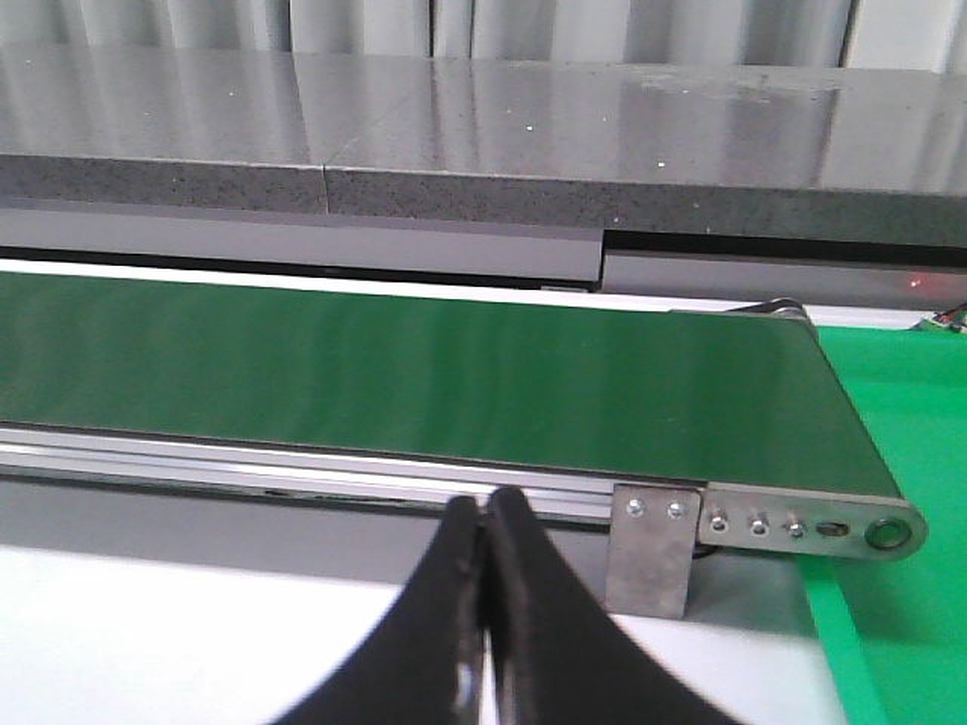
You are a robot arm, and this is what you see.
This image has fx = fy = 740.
the metal bracket left-right offset relative to the gripper (cm; positive means right): +6.6
the metal bracket forward offset from the fingertips along the gripper's pointing direction (cm): 15.7
